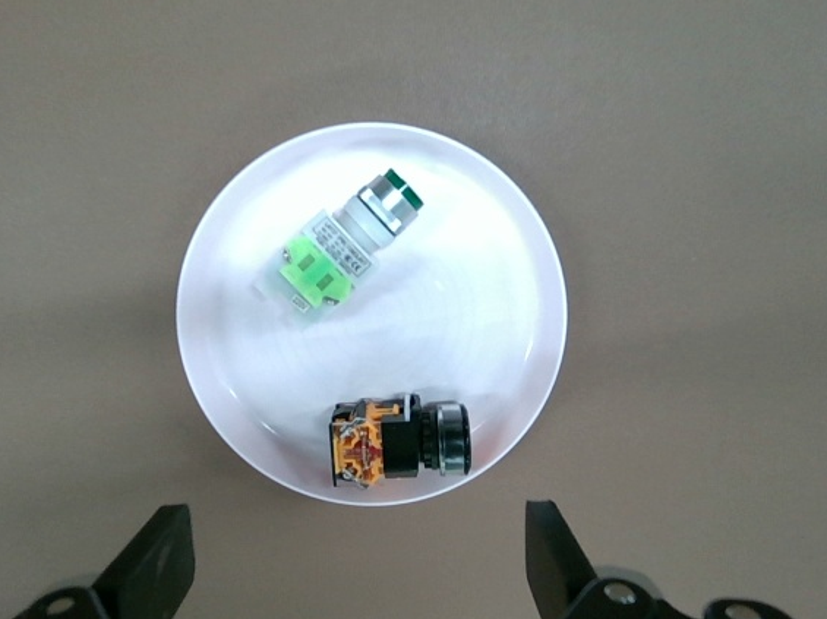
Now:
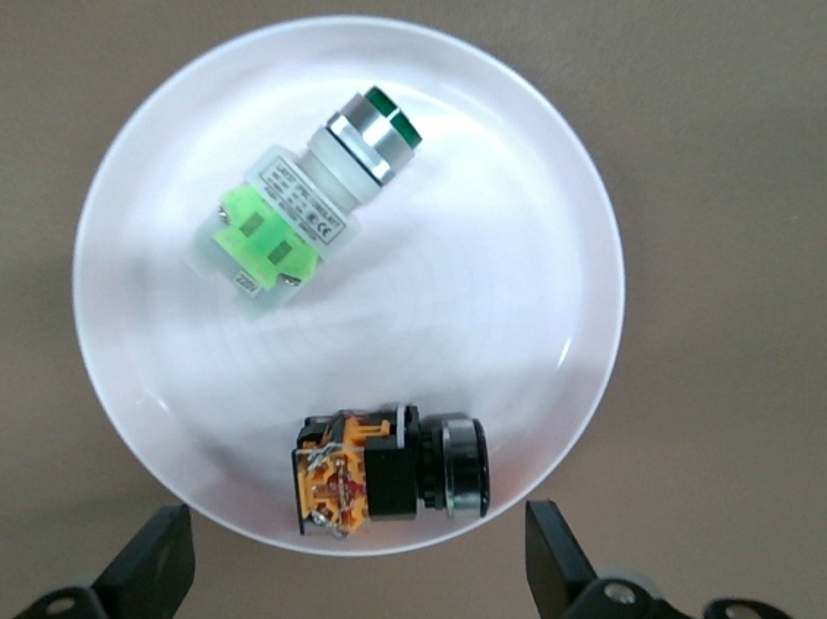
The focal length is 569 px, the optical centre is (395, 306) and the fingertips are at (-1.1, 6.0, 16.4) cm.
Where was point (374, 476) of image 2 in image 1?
[388, 443]
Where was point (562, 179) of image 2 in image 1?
[522, 231]
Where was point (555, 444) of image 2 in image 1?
[520, 422]
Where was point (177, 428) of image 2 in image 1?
[242, 409]
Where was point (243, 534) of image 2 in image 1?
[290, 489]
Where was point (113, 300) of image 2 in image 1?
[200, 315]
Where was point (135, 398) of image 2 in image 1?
[213, 387]
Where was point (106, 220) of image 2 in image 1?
[199, 257]
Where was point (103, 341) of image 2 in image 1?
[193, 344]
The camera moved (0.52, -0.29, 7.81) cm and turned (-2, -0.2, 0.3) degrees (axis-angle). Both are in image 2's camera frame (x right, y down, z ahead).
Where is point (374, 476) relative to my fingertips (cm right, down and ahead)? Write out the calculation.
In image 1: (388, 443)
Lens distortion: small
Corrected for the turn = (388, 443) rotated by (2, 0.2, -0.3) degrees = (391, 422)
Shift in y = 422 − 476 = -54 px
Pixels from centre = 422 − 306 = 116 px
Depth = (focal length × move down − pixels from centre × move ahead) ÷ shift = (569 × (-0.29) − 116 × 7.81) ÷ (-54) = (-165.01 − 905.96) ÷ (-54) = -1070.97 ÷ (-54) = 19.8 cm
Right of the camera = (x − centre x) × depth ÷ focal length = (374 − 395) × 19.8 ÷ 569 = -0.7 cm
Down from the camera = (y − centre y) × depth ÷ focal length = (476 − 306) × 19.8 ÷ 569 = 5.9 cm
Offset = (right, down, depth) − fingertips = (-0.7, 5.9, 19.8) − (-1.1, 6.0, 16.4) = (0.4, -0.1, 3.4) cm
Would the fingertips close on that exact spot? no
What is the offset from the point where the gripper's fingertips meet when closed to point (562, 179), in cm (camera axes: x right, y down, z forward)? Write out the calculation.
In image 1: (522, 231)
Lens distortion: small
Corrected for the turn = (522, 231) rotated by (2, 0.2, -0.3) degrees = (524, 210)
Shift in x = 524 − 562 = -38 px
Pixels from centre = 524 − 395 = 129 px
Depth = (focal length × move right − pixels from centre × move ahead) ÷ shift = (569 × 0.52 − 129 × 7.81) ÷ (-38) = (295.88 − 1007.49) ÷ (-38) = -711.61 ÷ (-38) = 18.7 cm
Right of the camera = (x − centre x) × depth ÷ focal length = (562 − 395) × 18.7 ÷ 569 = 5.5 cm
Down from the camera = (y − centre y) × depth ÷ focal length = (179 − 306) × 18.7 ÷ 569 = -4.2 cm
Offset = (right, down, depth) − fingertips = (5.5, -4.2, 18.7) − (-1.1, 6.0, 16.4) = (6.6, -10.2, 2.3) cm
Would the fingertips close on that exact spot? no
